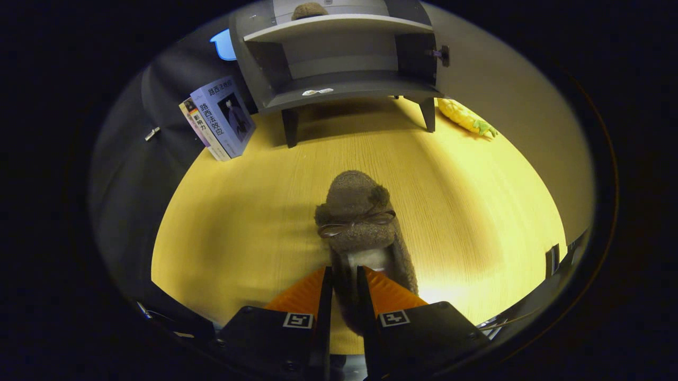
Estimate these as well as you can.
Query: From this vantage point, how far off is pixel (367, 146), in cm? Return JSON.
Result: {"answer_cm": 33}
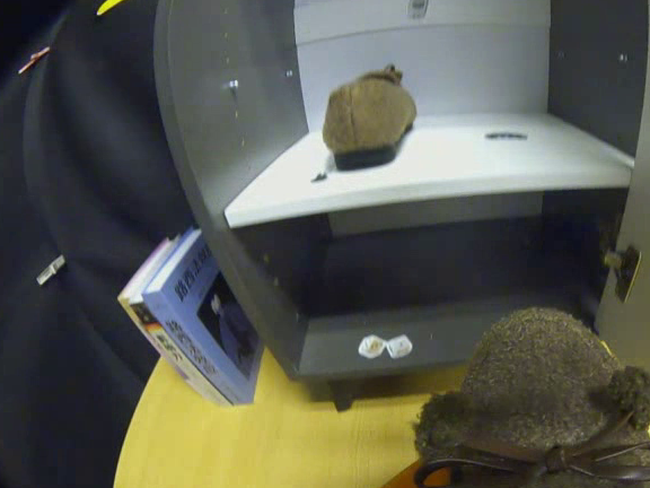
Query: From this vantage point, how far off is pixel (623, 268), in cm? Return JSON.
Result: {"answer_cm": 23}
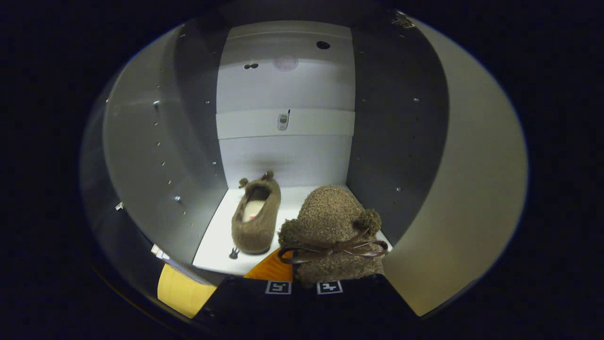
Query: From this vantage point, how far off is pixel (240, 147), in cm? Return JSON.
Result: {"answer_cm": 35}
